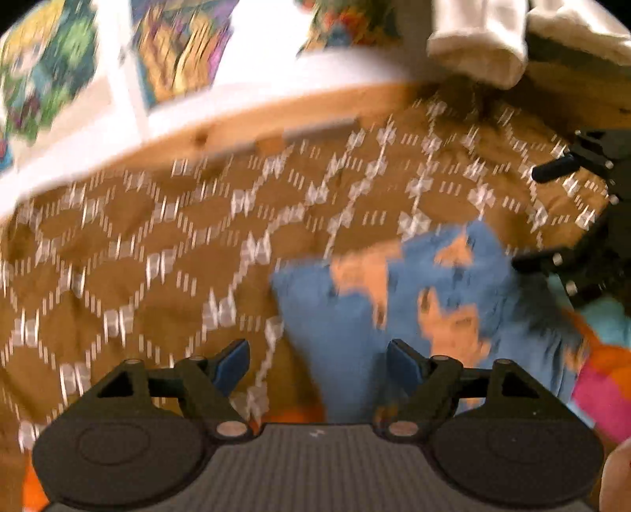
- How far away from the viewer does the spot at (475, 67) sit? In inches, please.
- About 12.8 inches.
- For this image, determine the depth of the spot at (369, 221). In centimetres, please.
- The spot at (369, 221) sits about 28.5 centimetres away.
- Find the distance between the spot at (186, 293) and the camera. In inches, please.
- Depth: 9.7 inches.
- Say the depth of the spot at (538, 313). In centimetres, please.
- Roughly 18.2 centimetres.
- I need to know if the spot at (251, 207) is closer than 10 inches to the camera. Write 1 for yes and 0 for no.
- 0
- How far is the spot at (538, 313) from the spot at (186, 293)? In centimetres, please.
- 30.1 centimetres
